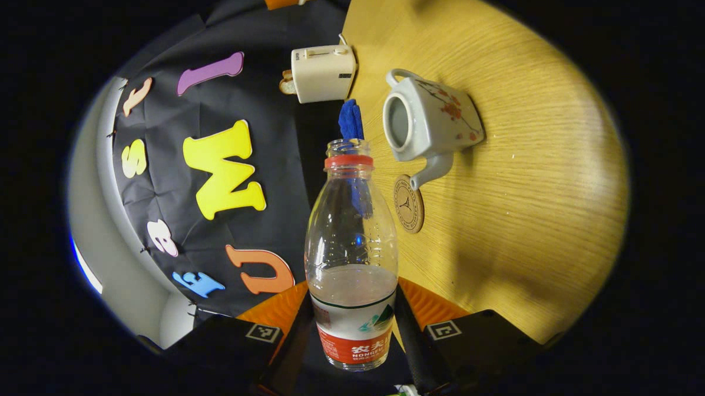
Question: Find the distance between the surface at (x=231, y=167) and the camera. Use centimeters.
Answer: 53.0 centimeters

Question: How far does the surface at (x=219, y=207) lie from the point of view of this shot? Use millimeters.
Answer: 563 millimeters

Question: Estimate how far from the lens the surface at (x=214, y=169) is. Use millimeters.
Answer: 520 millimeters

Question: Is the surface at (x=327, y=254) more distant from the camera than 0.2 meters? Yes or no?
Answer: No

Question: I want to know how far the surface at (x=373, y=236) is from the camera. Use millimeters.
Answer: 98 millimeters

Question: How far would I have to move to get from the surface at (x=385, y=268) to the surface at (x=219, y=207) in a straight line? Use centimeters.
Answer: 68.8 centimeters

